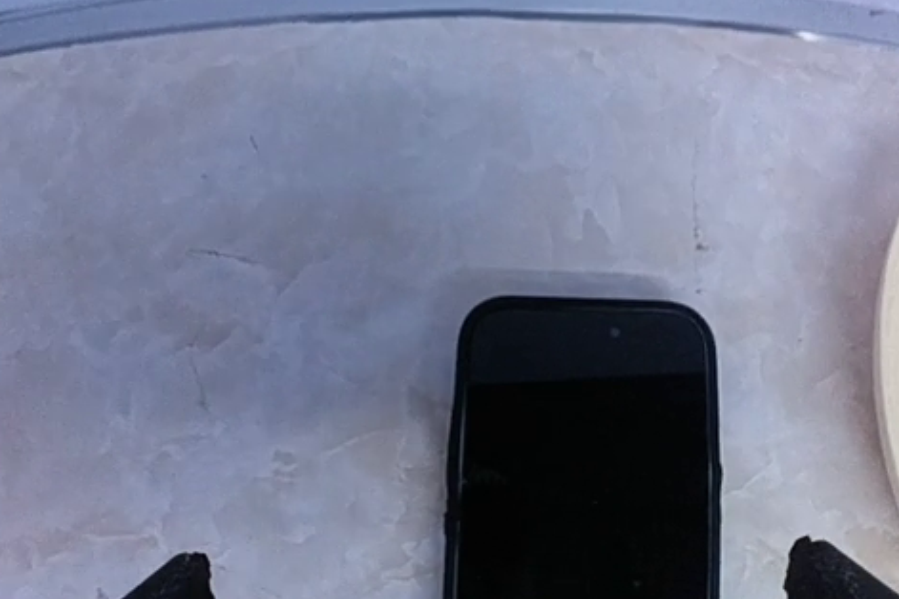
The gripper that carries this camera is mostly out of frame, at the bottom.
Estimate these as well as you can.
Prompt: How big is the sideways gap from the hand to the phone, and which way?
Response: Close to 2.3 centimetres right.

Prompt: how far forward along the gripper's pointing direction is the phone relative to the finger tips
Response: That'd be 6.0 centimetres.

